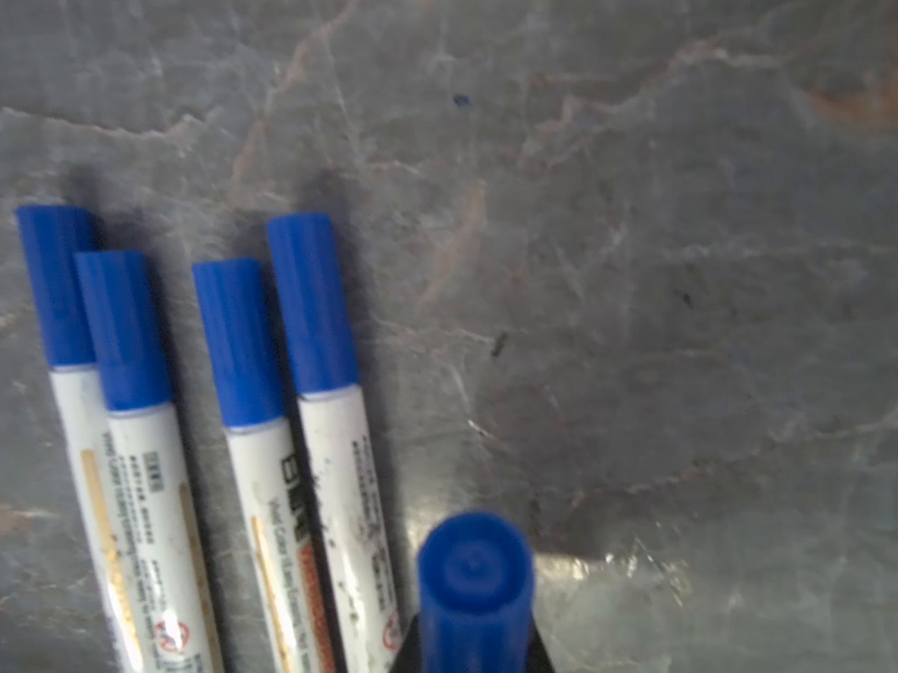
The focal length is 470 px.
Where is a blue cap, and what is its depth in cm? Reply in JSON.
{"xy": [308, 277], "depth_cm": 9.5}
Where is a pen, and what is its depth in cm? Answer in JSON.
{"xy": [117, 297], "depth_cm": 10.5}
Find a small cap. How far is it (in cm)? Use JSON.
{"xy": [56, 227], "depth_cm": 10.4}
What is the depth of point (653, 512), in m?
0.10
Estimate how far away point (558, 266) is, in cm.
9.6
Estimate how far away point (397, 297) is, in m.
0.10
